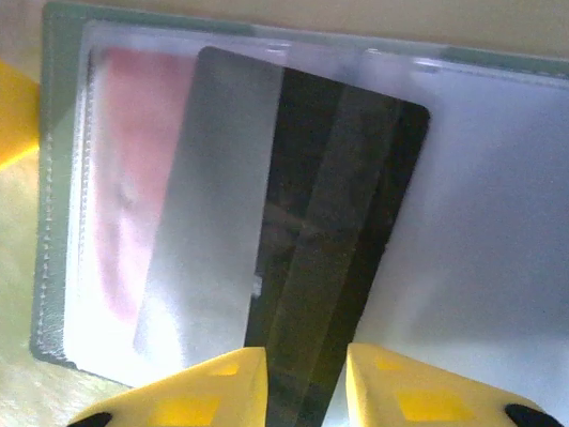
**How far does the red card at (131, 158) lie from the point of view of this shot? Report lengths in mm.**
That's 114 mm.

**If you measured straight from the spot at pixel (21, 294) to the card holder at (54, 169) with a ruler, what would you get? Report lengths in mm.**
It's about 48 mm.

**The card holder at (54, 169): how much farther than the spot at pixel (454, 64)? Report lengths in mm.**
35 mm farther.

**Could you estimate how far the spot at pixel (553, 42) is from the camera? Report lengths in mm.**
About 81 mm from the camera.

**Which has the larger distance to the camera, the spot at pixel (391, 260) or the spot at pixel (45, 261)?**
The spot at pixel (45, 261) is more distant.

